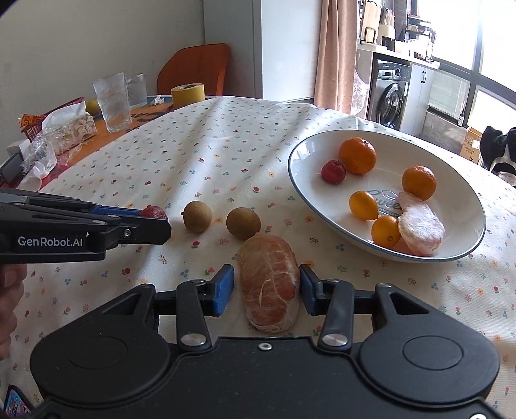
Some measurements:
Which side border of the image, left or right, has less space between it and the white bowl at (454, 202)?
Right
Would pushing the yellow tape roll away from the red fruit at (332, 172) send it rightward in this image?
No
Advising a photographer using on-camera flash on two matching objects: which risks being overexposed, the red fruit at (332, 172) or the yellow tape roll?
The red fruit
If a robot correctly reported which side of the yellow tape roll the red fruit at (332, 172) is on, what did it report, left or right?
Right
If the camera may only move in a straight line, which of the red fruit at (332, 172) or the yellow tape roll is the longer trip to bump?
The yellow tape roll
